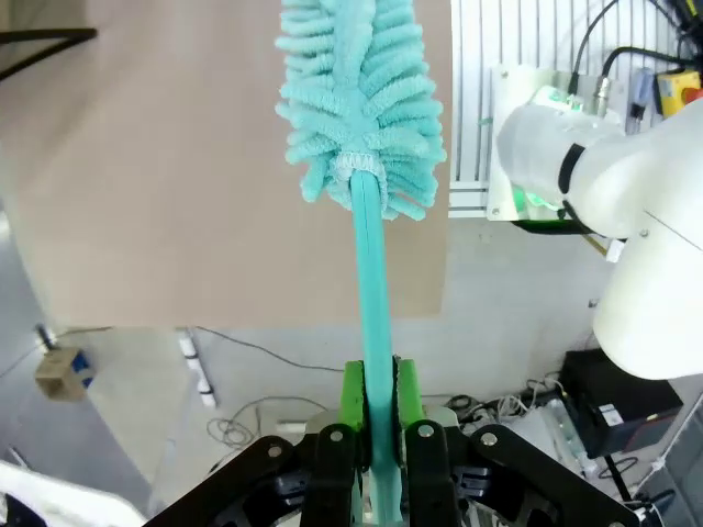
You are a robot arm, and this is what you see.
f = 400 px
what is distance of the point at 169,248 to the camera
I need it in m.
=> About 0.461m
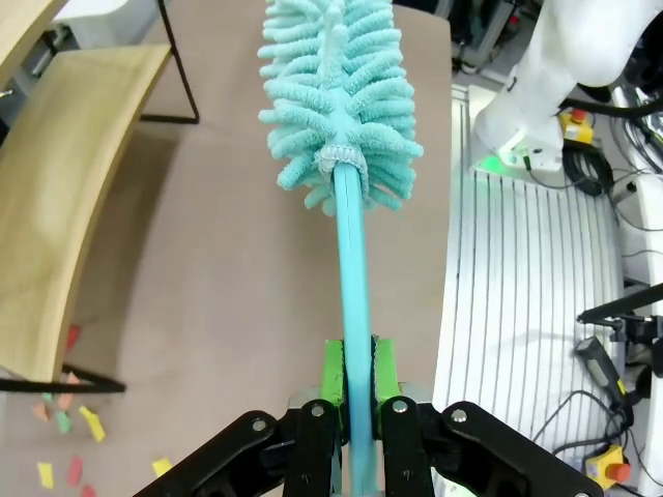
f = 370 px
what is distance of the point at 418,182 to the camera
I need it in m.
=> About 0.532m
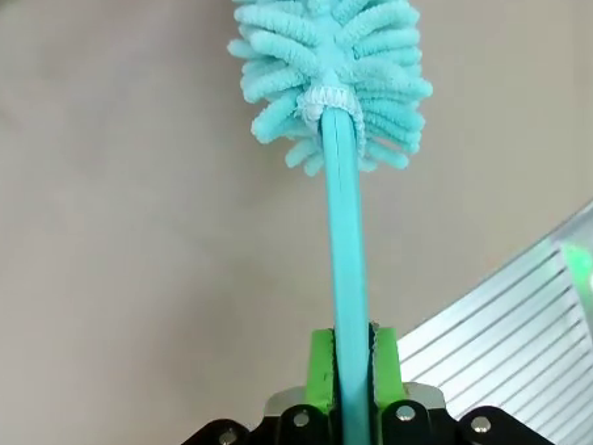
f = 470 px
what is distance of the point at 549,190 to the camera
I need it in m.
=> About 0.405m
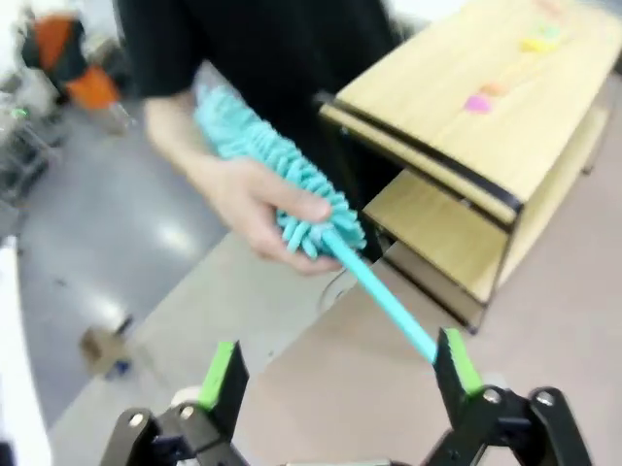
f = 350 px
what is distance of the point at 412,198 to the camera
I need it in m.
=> About 0.447m
